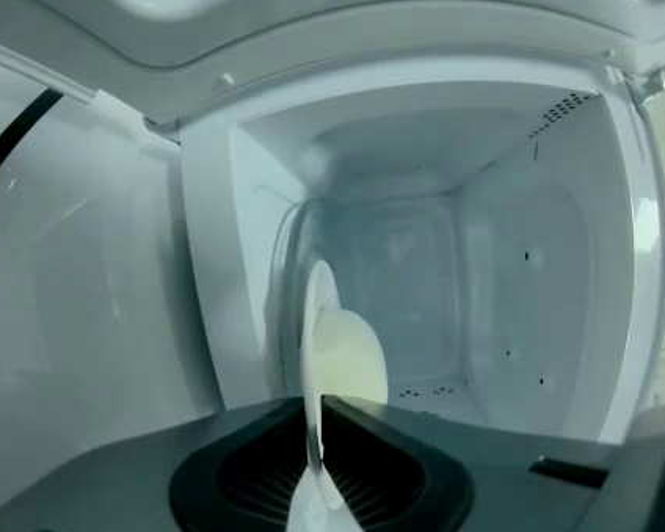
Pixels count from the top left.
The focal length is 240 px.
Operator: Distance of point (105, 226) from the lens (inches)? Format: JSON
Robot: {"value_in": 2.9}
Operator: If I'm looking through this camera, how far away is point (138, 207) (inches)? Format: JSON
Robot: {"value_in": 3.6}
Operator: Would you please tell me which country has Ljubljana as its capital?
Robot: Slovenia
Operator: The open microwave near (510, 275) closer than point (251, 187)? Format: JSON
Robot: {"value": false}
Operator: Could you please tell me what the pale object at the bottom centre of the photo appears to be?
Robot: Pale gripper fingers
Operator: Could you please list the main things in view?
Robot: White appliance cavity, open door, pale gripper fingers, black gripper base
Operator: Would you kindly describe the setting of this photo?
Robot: In front of an open, white, box-like appliance
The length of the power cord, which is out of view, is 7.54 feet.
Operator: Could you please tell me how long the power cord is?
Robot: The power cord is 7.54 feet long.
